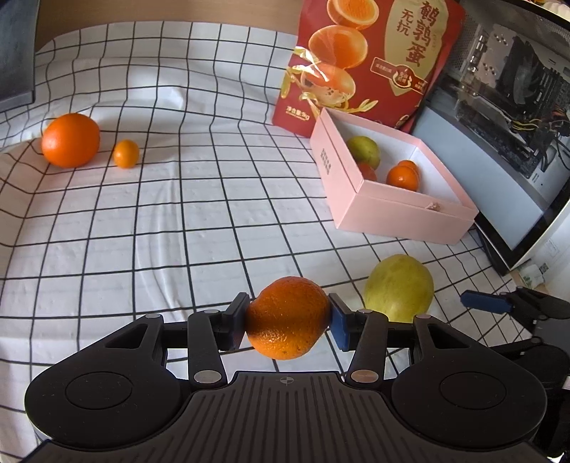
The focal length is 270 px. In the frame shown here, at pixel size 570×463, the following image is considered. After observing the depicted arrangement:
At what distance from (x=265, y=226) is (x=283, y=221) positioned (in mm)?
22

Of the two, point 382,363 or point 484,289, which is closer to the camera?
point 382,363

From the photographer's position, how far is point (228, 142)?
1.170 ft

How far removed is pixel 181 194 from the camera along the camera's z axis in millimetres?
263

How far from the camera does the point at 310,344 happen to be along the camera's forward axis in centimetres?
12.5

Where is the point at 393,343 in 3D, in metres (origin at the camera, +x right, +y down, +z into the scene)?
(0.040, 0.040, 0.089)

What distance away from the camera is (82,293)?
16.2 centimetres

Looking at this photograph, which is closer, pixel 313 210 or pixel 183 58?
pixel 313 210

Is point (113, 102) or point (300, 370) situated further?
point (113, 102)

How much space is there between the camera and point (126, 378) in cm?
5.2

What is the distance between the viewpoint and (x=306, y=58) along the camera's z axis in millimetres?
343

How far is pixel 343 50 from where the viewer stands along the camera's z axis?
12.52 inches

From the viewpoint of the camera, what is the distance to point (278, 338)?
0.391 feet

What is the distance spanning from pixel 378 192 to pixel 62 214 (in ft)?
1.065

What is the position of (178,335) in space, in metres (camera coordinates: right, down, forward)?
(-0.039, 0.036, 0.087)

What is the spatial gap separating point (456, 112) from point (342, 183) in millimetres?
395

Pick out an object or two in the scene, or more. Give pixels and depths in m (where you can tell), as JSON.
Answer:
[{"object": "red printed bag", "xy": [370, 60], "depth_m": 0.326}, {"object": "tiny orange", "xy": [125, 153], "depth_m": 0.251}, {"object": "pink box", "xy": [402, 210], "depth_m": 0.271}, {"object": "green pear", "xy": [363, 151], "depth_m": 0.336}, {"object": "monitor", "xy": [512, 149]}]

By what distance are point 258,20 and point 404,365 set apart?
50.0 cm
